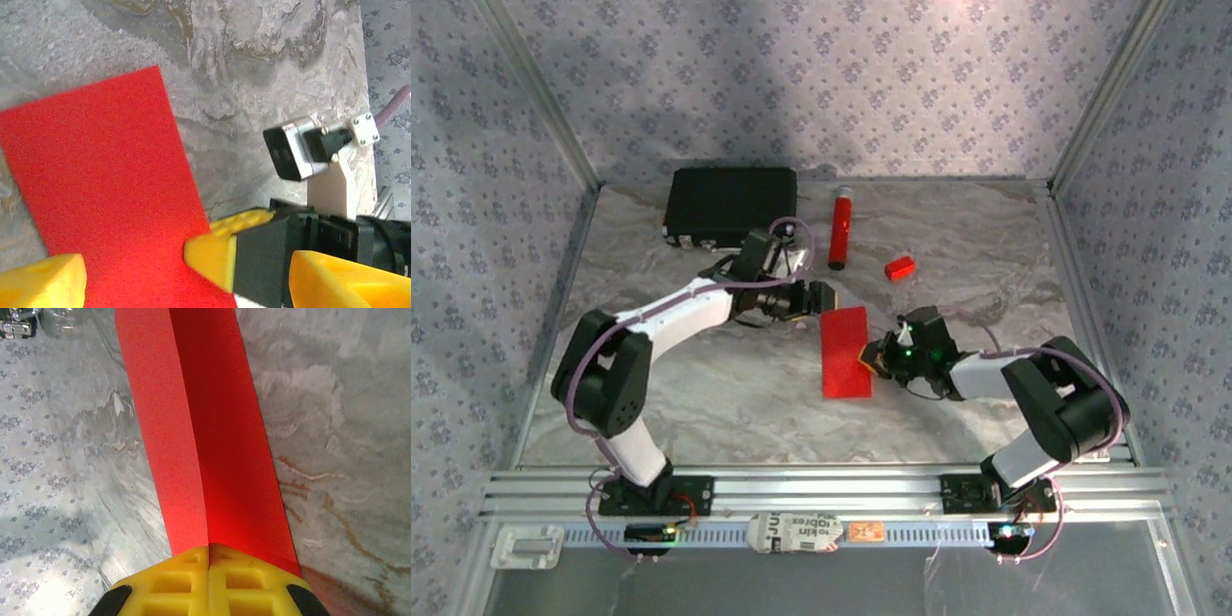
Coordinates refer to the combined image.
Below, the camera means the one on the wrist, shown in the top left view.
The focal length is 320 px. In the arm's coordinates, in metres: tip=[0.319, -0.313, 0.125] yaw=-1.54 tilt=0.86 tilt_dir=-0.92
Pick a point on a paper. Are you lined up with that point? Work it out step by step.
Paper: at (97, 191)
Where the gripper would land if lowered straight down: (49, 217)
Error right in the image ≈ 0.024 m
Error up in the image ≈ 0.013 m
Image right, in the arm's axes = (cos(yaw), sin(yaw)) = (cos(-1.54), sin(-1.54)) = (0.031, -1.000)
Image up, in the arm's axes = (-sin(yaw), cos(yaw)) = (1.000, 0.031)
Move = error right × image right + error up × image up = 0.024 × (0.031, -1.000) + 0.013 × (1.000, 0.031) = (0.014, -0.024) m
New position = tip + move = (0.319, -0.313) + (0.014, -0.024) = (0.333, -0.337) m
Distance to move = √(0.014² + (-0.024)²) = 0.028 m
Lined up (within 0.02 m)? 0.028 ≥ 0.02, so no
